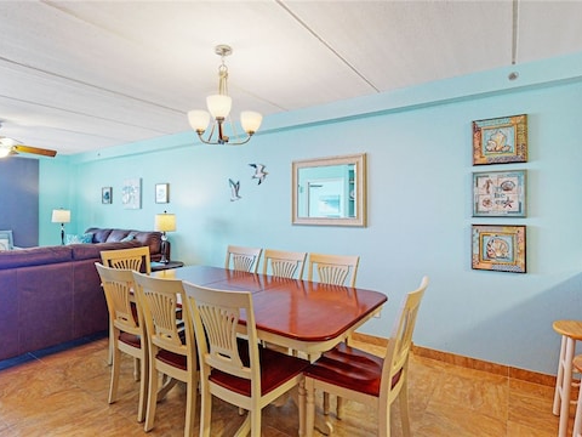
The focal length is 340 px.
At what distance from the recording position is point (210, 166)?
4.63 metres

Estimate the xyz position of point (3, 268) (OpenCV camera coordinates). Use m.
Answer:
(-2.30, 0.40, 2.65)

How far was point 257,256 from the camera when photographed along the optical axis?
3.17m

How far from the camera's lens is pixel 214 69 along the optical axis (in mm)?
2591

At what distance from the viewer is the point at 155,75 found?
272 cm

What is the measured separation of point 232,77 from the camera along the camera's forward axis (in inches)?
108

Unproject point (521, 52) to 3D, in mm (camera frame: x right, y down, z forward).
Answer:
(1580, -1136, 2409)

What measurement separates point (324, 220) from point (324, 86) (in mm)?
1314

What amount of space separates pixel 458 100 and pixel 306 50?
55.3 inches

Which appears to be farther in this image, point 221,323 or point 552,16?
point 552,16

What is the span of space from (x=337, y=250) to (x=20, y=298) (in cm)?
284

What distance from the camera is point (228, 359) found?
5.50ft

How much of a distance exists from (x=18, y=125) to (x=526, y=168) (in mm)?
5533

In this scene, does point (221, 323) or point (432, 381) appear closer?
point (221, 323)

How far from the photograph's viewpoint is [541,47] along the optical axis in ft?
7.69

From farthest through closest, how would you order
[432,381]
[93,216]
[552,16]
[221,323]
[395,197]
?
1. [93,216]
2. [395,197]
3. [432,381]
4. [552,16]
5. [221,323]

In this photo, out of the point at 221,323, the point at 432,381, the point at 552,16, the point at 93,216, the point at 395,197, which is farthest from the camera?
the point at 93,216

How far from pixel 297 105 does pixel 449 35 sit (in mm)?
1634

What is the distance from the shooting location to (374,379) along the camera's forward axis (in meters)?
1.70

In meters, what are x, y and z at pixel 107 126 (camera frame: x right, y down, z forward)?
(-2.41, -1.20, 4.39)

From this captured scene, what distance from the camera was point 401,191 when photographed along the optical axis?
3180 mm

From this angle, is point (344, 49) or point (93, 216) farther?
point (93, 216)

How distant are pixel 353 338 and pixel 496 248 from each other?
1.55 m
